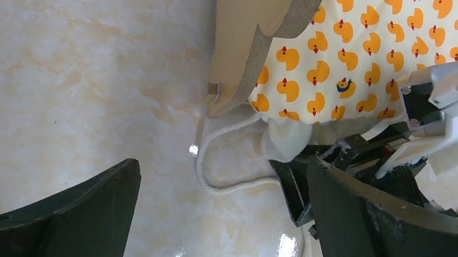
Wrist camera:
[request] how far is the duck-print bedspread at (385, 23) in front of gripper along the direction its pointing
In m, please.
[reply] Approx. 0.117 m
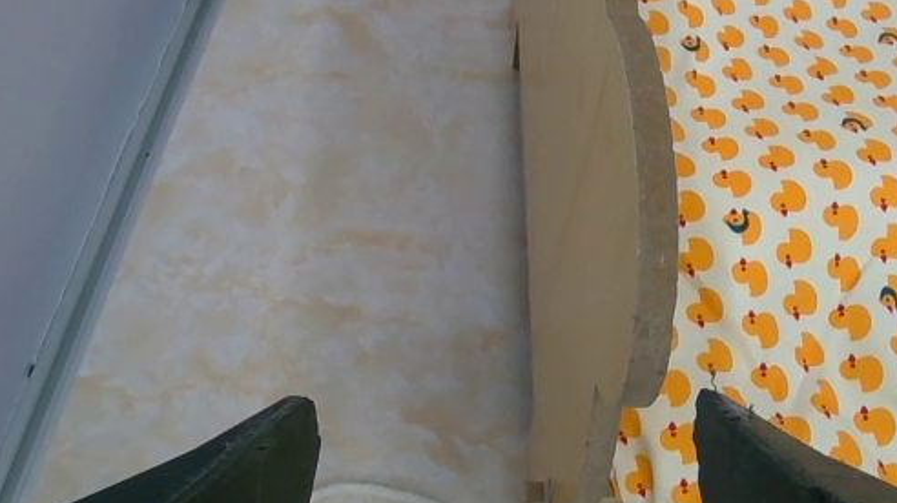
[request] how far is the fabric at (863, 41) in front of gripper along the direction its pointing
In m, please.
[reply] Approx. 0.260 m
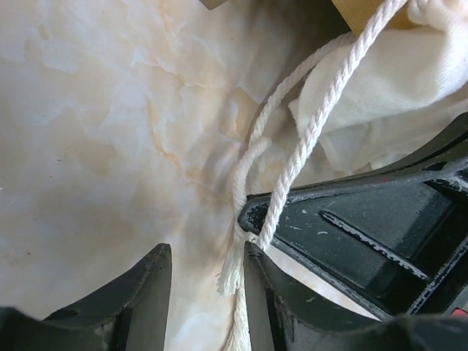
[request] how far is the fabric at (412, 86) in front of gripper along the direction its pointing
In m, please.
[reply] Approx. 0.033 m
